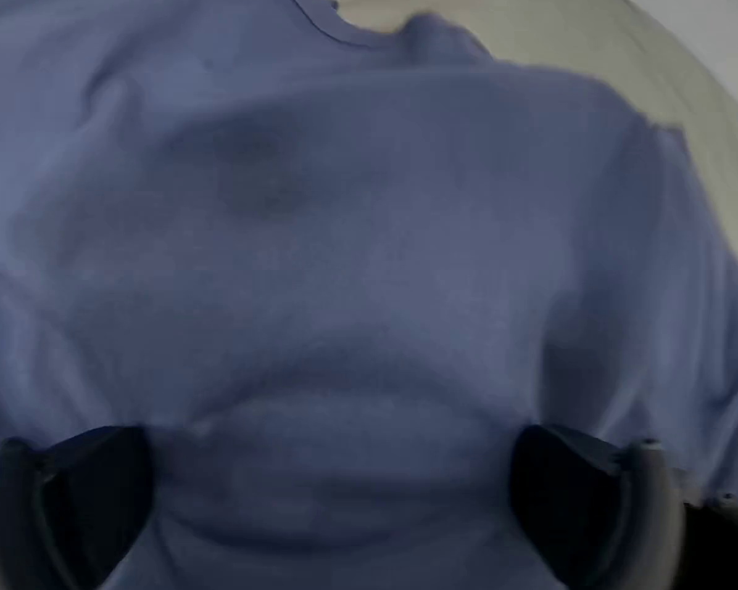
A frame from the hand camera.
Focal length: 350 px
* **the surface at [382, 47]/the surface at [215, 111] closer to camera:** the surface at [215, 111]
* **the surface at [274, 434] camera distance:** 9.1 cm
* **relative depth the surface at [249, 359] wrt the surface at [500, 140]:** -2.3 cm
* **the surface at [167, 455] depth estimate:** 8.4 cm
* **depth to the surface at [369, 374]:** 9.5 cm
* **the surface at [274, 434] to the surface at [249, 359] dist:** 2.2 cm
